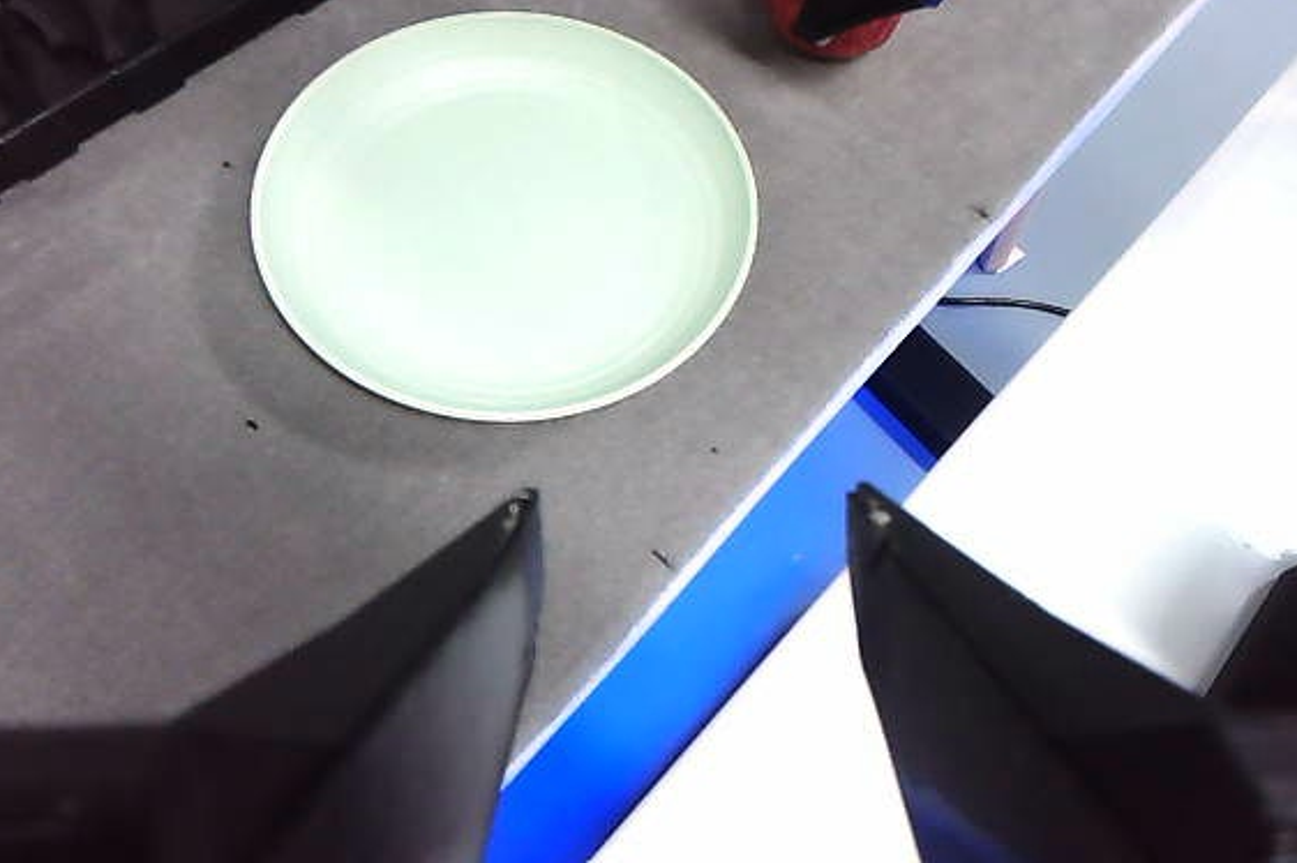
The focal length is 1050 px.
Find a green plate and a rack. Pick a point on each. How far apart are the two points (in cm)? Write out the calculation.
Green plate: pixel (506, 204), depth ≈ 44.2 cm
Rack: pixel (86, 3), depth ≈ 44.1 cm
Offset in the image plane ≈ 19.4 cm
Depth offset = 44.2 - 44.1 = 0.1 cm
Straight-line distance = √(offset in the image plane² + depth offset²) = √(19.4² + 0.1²) = 19.4 cm
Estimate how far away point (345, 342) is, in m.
0.40
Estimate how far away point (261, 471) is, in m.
0.38
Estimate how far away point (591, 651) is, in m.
0.36
